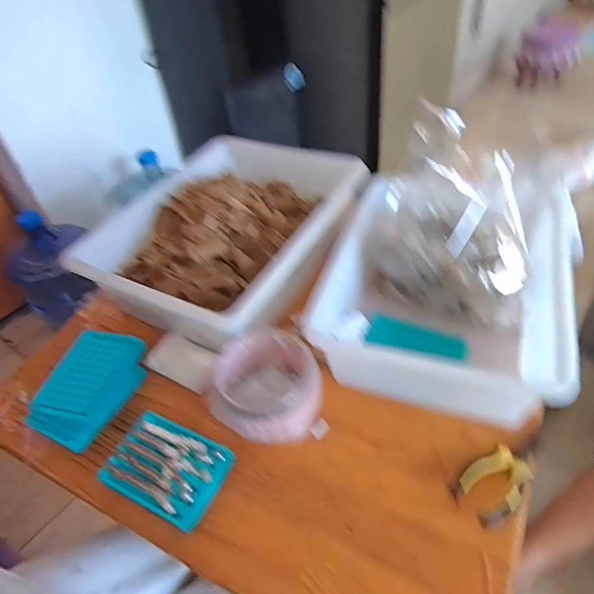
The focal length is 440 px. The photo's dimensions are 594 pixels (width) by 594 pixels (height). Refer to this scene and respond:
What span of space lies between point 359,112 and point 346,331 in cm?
113.6

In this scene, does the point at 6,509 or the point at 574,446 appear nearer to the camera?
the point at 6,509

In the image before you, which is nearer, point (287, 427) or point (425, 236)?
point (287, 427)

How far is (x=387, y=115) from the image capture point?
4.840ft

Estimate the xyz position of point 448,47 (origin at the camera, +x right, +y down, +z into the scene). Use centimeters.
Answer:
(51.9, -85.9, 150.9)

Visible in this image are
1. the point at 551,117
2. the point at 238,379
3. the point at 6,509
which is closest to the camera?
the point at 238,379

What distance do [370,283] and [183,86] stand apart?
107.2 centimetres

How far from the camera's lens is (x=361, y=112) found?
1.498 metres

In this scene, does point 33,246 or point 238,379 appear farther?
point 33,246

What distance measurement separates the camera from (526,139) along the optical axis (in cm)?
239.7

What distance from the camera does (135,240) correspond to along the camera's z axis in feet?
2.438

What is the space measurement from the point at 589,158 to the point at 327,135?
0.850 metres

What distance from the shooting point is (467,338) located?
2.022 ft

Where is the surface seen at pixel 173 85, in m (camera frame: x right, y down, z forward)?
(-0.391, -0.672, 1.395)

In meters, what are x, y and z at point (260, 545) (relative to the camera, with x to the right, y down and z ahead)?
(-0.039, 0.263, 0.464)

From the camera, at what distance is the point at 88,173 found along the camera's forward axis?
55.66 inches

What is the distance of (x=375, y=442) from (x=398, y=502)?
6.9cm

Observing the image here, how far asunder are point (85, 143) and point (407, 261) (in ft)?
3.943

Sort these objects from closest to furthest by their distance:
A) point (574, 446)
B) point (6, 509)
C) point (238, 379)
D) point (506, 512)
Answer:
point (506, 512) → point (238, 379) → point (6, 509) → point (574, 446)

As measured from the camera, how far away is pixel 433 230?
23.25 inches

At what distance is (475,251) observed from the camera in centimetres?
55.0

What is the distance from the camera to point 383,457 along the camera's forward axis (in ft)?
1.654

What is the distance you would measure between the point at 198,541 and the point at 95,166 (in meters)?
1.302
